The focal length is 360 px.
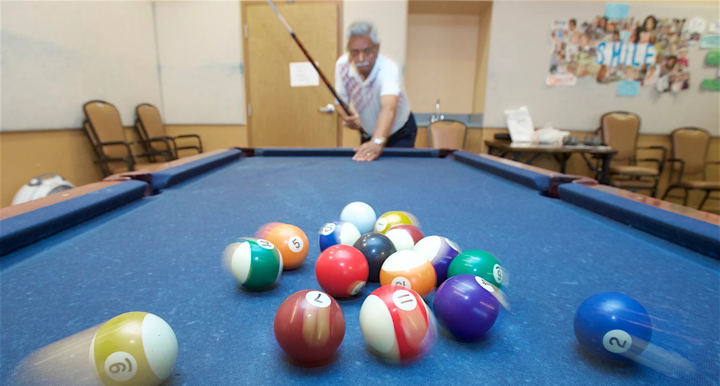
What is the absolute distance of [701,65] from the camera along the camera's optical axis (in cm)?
418

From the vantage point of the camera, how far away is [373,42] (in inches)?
101

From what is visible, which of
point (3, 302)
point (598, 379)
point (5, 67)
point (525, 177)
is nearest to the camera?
point (598, 379)

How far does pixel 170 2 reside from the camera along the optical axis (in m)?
4.19

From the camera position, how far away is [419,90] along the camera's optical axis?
4.69 m

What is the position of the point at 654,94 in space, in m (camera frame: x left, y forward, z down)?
(-3.45, 4.25, -1.15)

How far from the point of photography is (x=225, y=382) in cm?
45

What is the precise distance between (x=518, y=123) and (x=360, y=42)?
2517mm

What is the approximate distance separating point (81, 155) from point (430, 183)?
3.24 meters

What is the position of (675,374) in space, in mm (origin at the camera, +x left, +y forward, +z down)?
(-412, 472, 237)

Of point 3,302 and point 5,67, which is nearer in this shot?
point 3,302

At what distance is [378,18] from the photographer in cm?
413

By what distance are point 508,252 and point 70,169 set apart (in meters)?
3.67

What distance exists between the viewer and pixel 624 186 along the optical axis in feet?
13.3

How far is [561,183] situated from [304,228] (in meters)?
1.06

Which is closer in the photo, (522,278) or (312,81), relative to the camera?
(522,278)

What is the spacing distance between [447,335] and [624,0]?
5.12 m

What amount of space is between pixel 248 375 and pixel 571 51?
489cm

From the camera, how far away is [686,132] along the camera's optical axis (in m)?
4.24

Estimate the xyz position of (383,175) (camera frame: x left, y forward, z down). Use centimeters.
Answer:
(-13, 190, -9)

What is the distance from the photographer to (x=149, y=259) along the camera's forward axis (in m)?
0.83

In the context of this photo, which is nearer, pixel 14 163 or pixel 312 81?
pixel 14 163

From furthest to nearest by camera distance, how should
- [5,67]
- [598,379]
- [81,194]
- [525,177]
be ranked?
[5,67] > [525,177] > [81,194] > [598,379]
